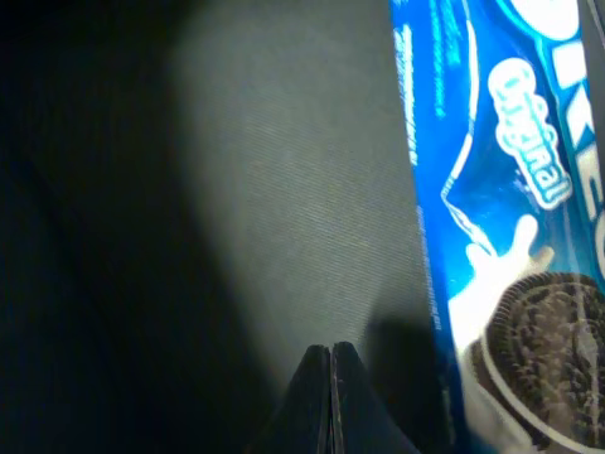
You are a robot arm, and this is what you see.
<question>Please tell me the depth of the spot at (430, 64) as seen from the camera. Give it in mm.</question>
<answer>90 mm</answer>
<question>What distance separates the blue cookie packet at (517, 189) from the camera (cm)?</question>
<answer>8.5 cm</answer>
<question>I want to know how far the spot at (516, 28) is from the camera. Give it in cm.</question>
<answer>8.4 cm</answer>
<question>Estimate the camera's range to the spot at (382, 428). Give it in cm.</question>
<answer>6.2 cm</answer>
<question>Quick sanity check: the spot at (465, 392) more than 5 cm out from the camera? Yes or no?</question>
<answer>yes</answer>
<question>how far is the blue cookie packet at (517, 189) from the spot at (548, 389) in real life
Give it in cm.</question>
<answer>4.4 cm</answer>
